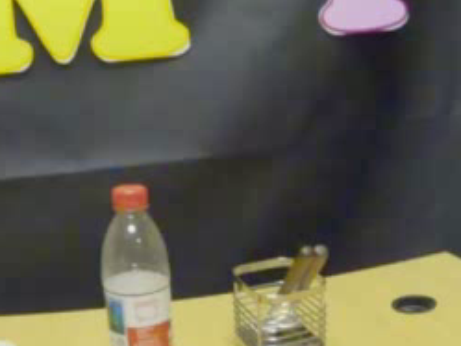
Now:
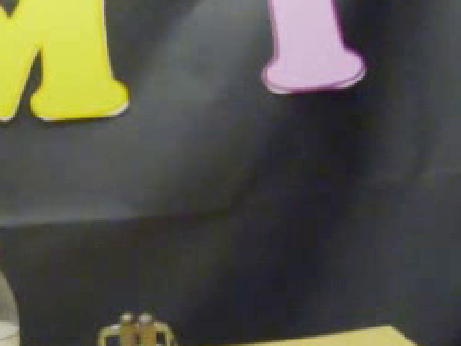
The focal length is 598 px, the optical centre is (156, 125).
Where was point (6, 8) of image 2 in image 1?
out of view
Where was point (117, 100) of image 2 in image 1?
[179, 41]
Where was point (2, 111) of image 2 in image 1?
[61, 53]
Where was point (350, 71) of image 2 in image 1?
[396, 15]
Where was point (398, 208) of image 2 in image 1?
[434, 144]
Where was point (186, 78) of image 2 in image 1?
[245, 19]
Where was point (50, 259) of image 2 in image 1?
hidden
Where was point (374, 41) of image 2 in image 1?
out of view
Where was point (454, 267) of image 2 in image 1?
out of view
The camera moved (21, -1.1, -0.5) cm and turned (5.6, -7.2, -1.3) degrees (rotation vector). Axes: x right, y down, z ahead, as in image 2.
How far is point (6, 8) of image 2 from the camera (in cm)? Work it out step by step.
In image 1: out of view, so can't triangulate
Depth ~ 91.5 cm
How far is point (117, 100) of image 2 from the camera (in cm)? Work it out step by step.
In image 1: (179, 41)
Lens distortion: too large to triangulate
Depth ~ 90.7 cm
